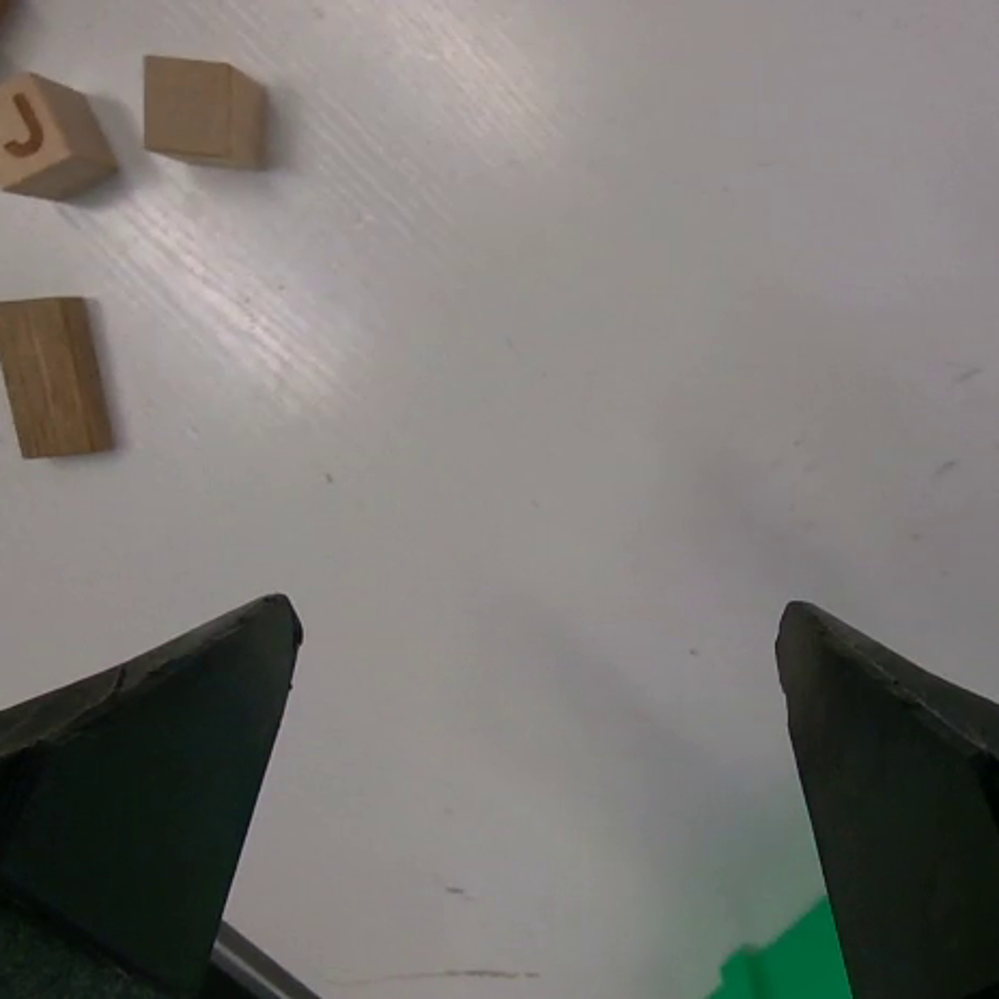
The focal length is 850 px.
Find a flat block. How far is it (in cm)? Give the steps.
Location: (48, 377)
Edge pixels: (36, 300), (68, 454)
Apparent size = √((68 − 36)² + (454 − 300)²) = 157 px
Actual size ≈ 5.8 cm
Distance = focal length × actual size ÷ apparent size = 850 × 5.8 ÷ 157 = 31.4 cm
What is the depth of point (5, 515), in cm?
34.6
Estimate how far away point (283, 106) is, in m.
0.304
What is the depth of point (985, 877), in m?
0.075
